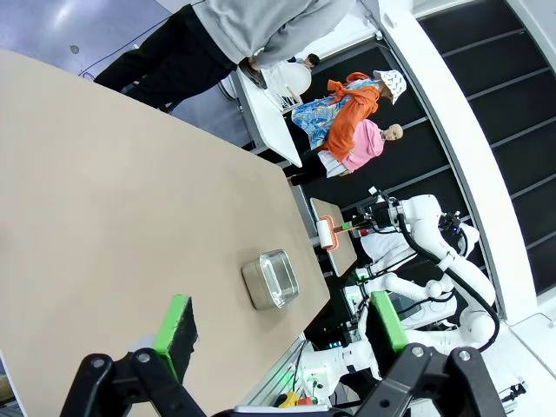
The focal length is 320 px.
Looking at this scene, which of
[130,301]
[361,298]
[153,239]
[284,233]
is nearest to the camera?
[130,301]

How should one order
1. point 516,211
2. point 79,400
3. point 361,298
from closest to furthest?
point 79,400, point 361,298, point 516,211

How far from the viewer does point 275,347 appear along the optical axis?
680 millimetres

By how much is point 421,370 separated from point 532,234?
4.35 meters

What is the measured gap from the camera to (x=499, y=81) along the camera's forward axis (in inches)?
121.27

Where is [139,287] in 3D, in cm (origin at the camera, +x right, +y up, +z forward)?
(-19.2, -10.3, 40.4)

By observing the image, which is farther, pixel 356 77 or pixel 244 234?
pixel 356 77

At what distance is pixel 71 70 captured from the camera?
1401 mm

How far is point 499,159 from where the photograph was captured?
3178 millimetres

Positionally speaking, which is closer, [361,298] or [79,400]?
[79,400]

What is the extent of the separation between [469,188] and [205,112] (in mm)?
3141

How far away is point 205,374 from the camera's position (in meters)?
0.44

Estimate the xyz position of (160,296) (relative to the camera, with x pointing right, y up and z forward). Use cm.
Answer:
(-17.3, -12.3, 43.4)

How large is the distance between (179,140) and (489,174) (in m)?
3.83

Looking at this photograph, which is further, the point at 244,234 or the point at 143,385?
the point at 244,234

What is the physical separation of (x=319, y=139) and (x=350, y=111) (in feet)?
1.08

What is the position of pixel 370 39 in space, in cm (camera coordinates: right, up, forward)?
(126.0, 235.1, 370.7)

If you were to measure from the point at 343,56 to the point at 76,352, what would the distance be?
440.5 cm

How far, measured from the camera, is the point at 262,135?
135.3 centimetres

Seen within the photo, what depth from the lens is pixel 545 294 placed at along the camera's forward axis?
298.9 cm

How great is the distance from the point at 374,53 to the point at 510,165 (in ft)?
7.50

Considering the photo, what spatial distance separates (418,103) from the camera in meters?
3.68

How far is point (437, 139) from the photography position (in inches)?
142.69
